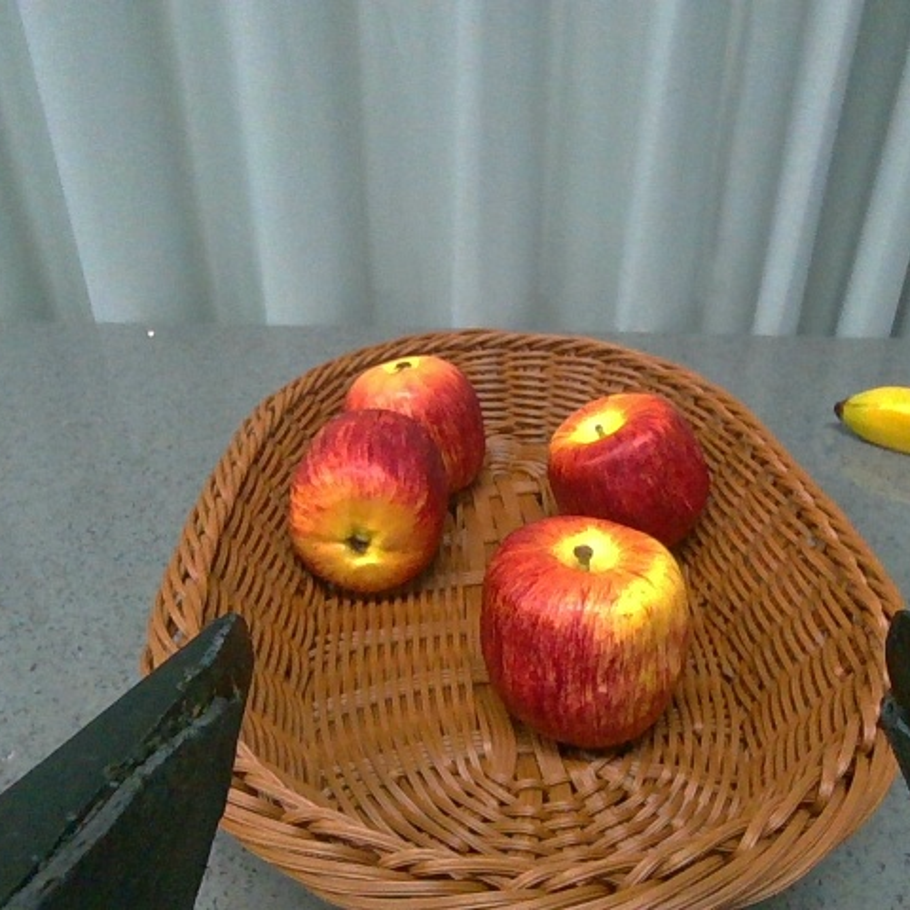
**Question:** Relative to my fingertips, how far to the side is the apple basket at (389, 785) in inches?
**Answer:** Roughly 1.6 in to the left for the apple basket at (389, 785).

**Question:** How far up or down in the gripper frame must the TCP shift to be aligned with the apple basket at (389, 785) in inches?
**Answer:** You need 5.4 in down.

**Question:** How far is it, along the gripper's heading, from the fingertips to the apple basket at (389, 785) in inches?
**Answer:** Around 3.1 in to go.

